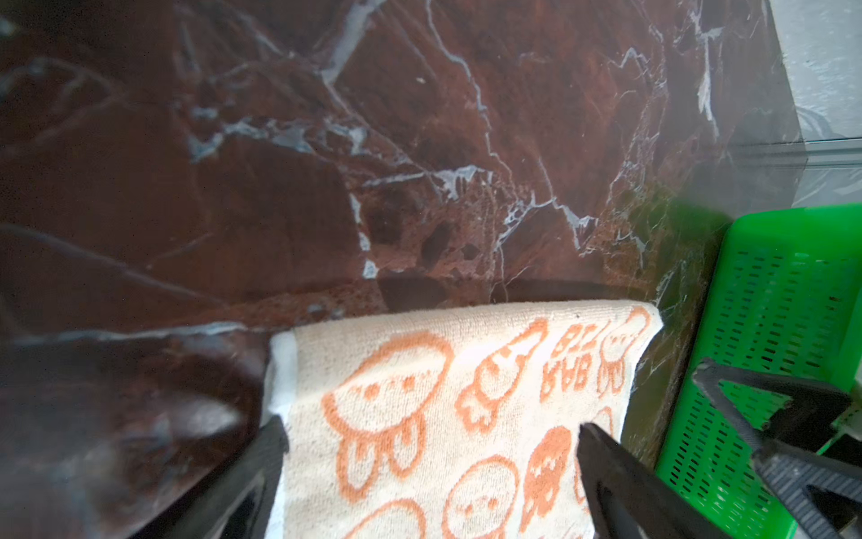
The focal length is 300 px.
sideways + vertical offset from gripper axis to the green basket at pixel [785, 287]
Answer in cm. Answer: right: 31 centimetres; down: 4 centimetres
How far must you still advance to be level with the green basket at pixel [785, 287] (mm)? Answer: 161 millimetres
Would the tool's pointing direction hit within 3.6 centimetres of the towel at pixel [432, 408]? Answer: yep
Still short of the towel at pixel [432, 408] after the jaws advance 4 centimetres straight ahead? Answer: nope
